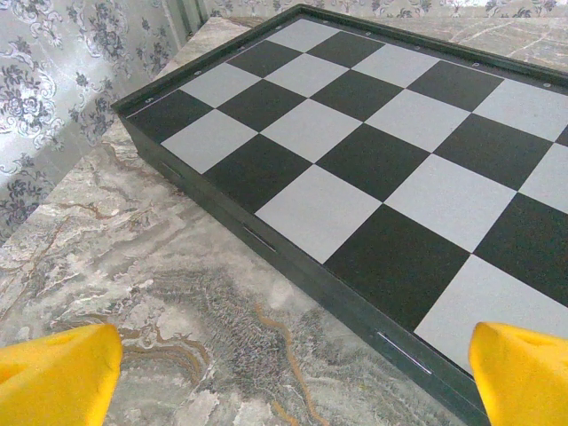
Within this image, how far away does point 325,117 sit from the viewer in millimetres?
193

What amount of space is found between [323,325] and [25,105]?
0.291 meters

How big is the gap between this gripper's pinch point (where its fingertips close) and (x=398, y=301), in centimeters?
4.8

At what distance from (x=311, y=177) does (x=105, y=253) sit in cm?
13.0

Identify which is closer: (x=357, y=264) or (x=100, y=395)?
(x=100, y=395)

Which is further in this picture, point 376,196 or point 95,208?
point 95,208

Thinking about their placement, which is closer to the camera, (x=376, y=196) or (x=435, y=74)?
(x=376, y=196)

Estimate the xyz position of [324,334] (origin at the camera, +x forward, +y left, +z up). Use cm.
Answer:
(15.8, -1.6, -5.5)

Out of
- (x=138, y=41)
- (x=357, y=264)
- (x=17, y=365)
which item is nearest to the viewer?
(x=17, y=365)

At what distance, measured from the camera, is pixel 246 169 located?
0.567 ft

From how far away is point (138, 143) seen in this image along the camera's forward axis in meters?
0.229

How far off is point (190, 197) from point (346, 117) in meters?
0.107

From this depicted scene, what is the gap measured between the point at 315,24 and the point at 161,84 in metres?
0.128

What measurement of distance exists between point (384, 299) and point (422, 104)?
12.0 cm

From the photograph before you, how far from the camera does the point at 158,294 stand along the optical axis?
0.180 metres

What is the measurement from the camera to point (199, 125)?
0.659 ft

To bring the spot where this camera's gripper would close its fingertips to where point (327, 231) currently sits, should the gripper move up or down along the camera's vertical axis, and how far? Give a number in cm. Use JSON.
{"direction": "up", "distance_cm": 2.8}

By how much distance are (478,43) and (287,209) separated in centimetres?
26.9

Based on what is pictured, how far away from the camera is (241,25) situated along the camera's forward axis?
38.2 cm

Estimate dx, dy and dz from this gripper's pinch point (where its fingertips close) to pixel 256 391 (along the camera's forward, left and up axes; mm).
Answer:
(53, 15, -40)

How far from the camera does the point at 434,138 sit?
17.3 cm

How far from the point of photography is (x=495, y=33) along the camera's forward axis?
12.24 inches

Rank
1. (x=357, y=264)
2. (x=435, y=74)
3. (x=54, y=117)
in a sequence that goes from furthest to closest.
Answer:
1. (x=54, y=117)
2. (x=435, y=74)
3. (x=357, y=264)

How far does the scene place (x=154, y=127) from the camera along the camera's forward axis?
0.205 m

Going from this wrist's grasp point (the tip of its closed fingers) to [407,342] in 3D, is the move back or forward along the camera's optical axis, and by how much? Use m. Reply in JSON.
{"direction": "forward", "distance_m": 0.025}

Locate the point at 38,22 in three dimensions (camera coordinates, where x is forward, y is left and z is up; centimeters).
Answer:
(27.7, 20.1, 15.4)

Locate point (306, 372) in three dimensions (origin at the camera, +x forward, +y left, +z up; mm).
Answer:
(148, -8, -68)
